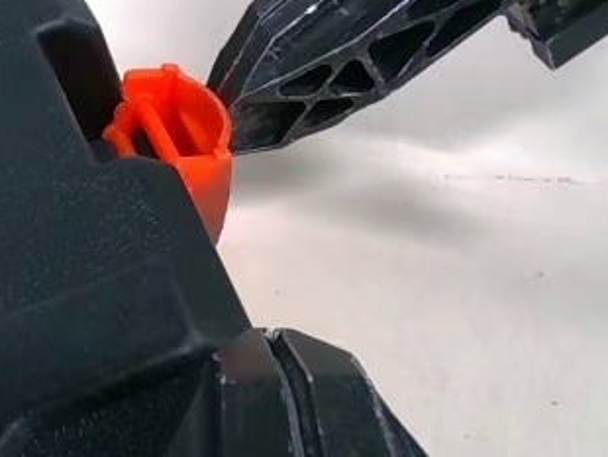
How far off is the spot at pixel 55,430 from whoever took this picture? Roughly 8.8 cm.
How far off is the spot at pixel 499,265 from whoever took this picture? Roughly 17.6 cm.
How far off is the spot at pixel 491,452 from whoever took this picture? Roughly 14.9 cm.
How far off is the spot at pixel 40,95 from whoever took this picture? Roughly 12.1 cm.
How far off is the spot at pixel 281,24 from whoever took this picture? Roughly 15.4 cm.
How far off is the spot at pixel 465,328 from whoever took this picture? Roughly 16.6 cm.
